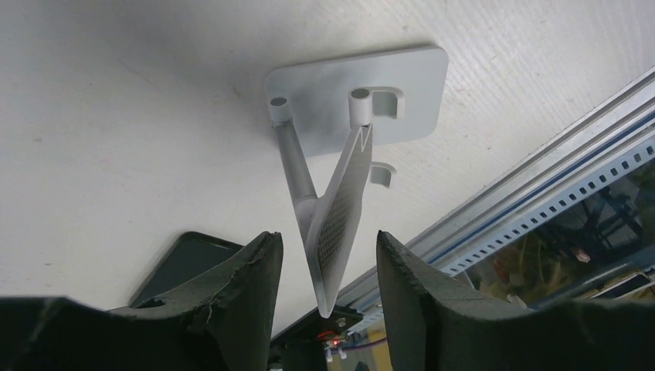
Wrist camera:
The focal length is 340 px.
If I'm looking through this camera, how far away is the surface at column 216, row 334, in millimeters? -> Close to 66 mm.
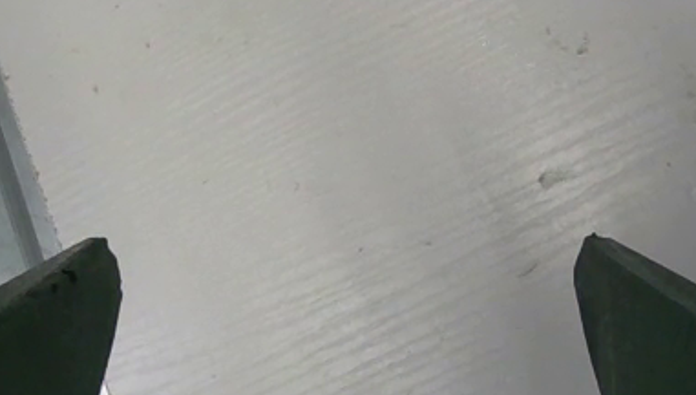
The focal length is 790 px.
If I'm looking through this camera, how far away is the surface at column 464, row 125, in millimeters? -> Close to 270 mm.
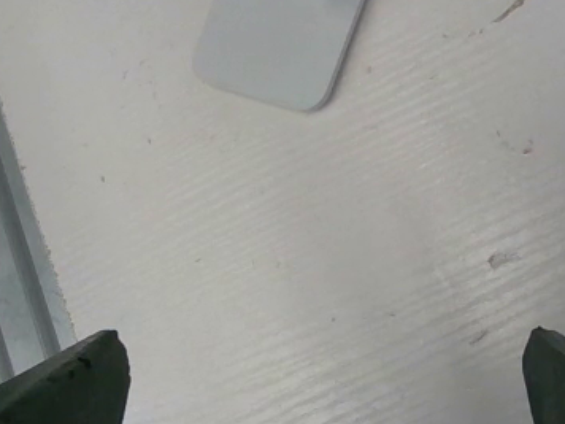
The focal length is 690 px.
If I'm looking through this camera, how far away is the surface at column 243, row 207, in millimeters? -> Close to 301 mm.
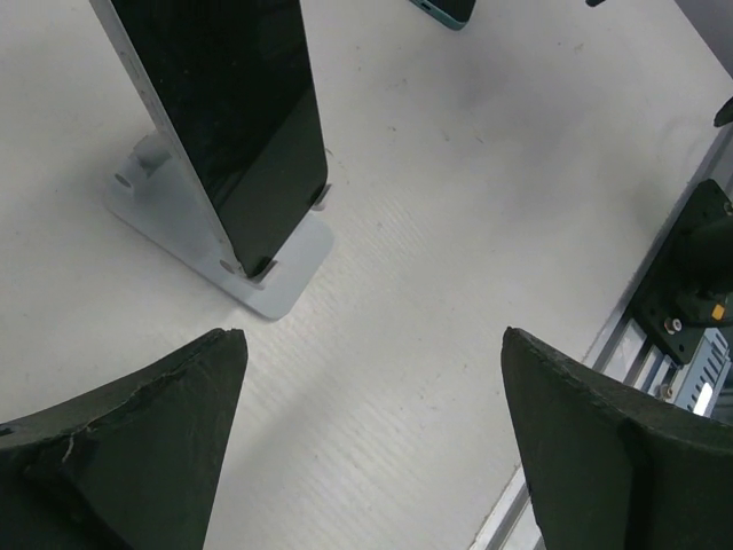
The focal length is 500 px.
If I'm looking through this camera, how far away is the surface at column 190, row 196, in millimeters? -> Close to 263 mm.
